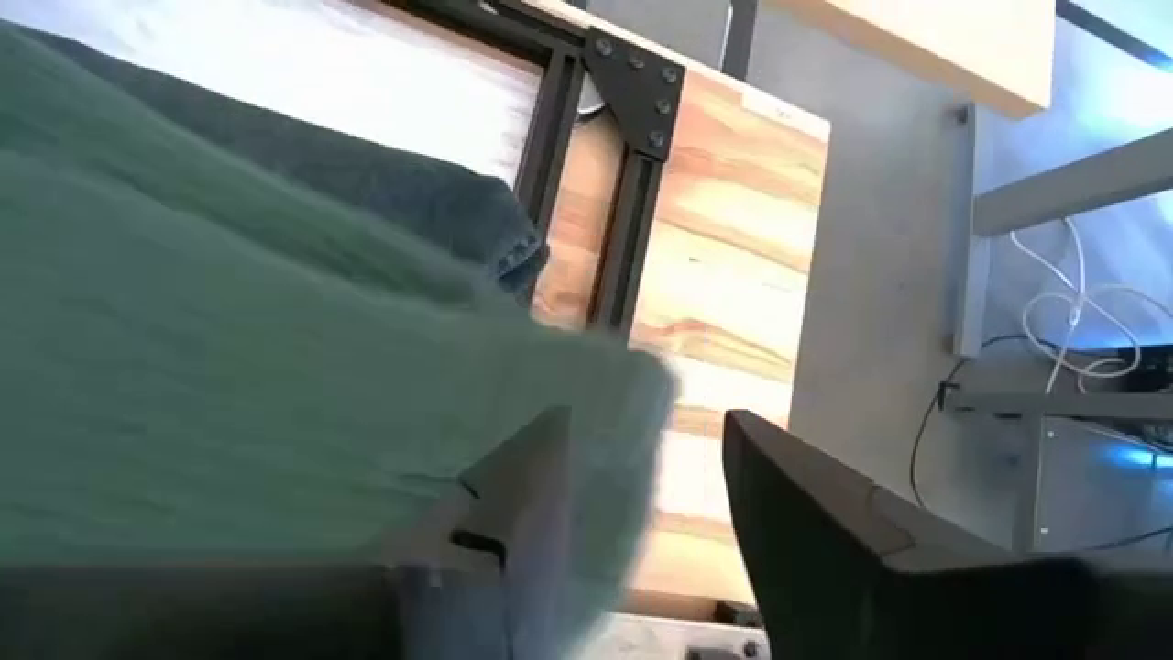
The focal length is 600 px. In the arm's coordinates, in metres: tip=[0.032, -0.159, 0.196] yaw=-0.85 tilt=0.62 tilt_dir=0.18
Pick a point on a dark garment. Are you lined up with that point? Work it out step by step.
Dark garment: pixel (453, 204)
Spot straight below the gripper: (469, 430)
Gap right in the image ≈ -0.018 m
Gap up in the image ≈ 0.101 m
Image right, in the arm's axes = (cos(yaw), sin(yaw)) = (cos(-0.85), sin(-0.85)) = (0.660, -0.751)
Image up, in the arm's axes = (-sin(yaw), cos(yaw)) = (0.751, 0.660)
Move = gap right × image right + gap up × image up = -0.018 × (0.660, -0.751) + 0.101 × (0.751, 0.660) = (0.064, 0.080) m
Goal = tip + move = (0.032, -0.159) + (0.064, 0.080) = (0.096, -0.079) m
Distance to move = √(0.064² + 0.080²) = 0.102 m
Lined up (within 0.02 m)? 0.102 ≥ 0.02, so no
